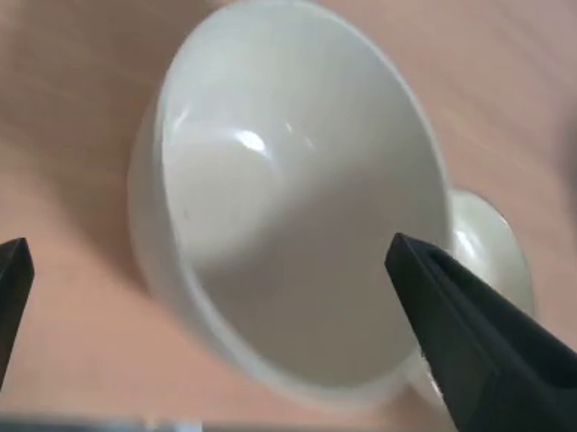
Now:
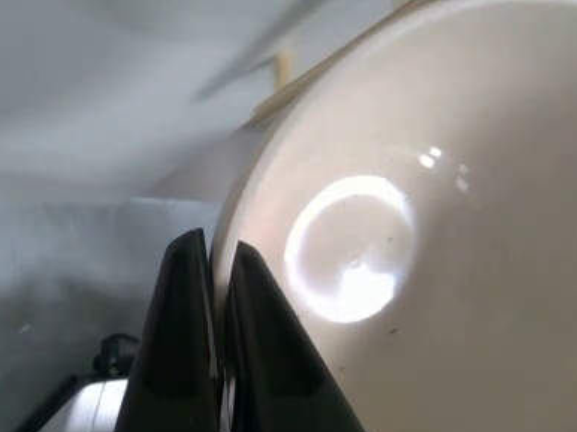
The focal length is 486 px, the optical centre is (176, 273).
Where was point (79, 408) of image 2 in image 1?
out of view
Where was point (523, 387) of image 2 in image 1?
out of view
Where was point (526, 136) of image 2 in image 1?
out of view
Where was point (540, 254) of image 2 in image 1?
out of view
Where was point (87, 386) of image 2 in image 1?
out of view
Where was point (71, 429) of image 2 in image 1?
out of view
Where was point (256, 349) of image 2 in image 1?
on the gripper
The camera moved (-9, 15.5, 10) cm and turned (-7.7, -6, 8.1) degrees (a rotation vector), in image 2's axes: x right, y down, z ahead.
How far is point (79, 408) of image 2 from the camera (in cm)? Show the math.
In image 1: out of view, so can't triangulate
Depth by eye: about 57.2 cm
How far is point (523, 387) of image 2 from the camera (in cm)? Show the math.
In image 1: out of view, so can't triangulate
Depth by eye: about 15.4 cm
